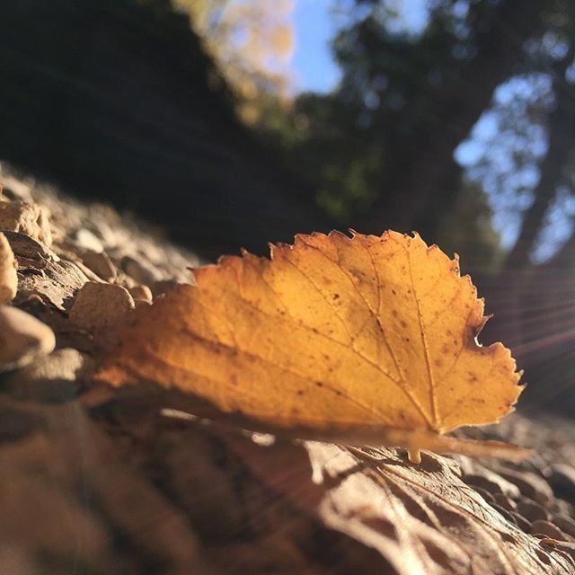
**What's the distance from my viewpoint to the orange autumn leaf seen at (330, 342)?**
Maybe 13.0 cm.

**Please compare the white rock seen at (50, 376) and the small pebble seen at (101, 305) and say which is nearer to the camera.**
The white rock sits closer.

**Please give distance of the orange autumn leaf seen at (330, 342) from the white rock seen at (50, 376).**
About 4.3 cm, straight-line.

